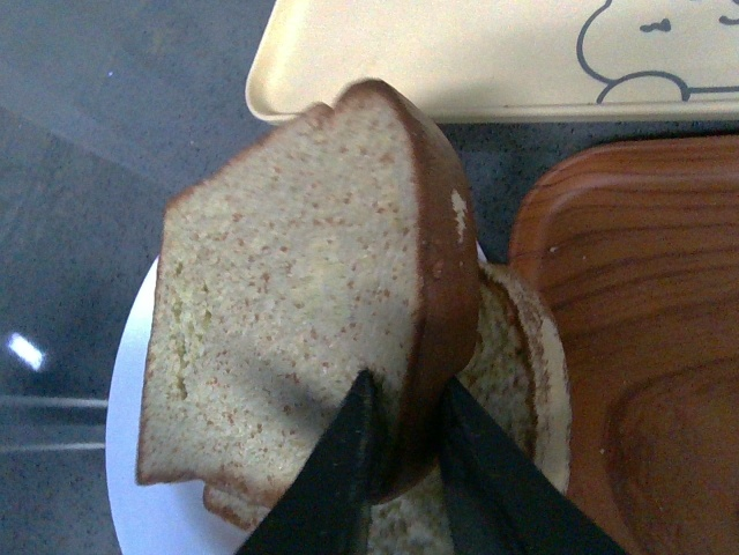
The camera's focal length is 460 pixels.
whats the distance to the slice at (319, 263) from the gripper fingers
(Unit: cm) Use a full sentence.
The separation between the fingertips and the slice at (319, 263) measures 3.7 cm.

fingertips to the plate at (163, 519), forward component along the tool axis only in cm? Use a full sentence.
Moving straight along its axis, the tool tip reaches the level of the plate at (163, 519) after 4.2 cm.

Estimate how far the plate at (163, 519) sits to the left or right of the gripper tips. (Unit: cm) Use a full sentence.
The left/right gap between the gripper fingers and the plate at (163, 519) measures 9.6 cm to the left.

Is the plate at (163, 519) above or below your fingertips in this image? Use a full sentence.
The plate at (163, 519) appears below the fingertips in the image.

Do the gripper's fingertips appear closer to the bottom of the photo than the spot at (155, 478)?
No.

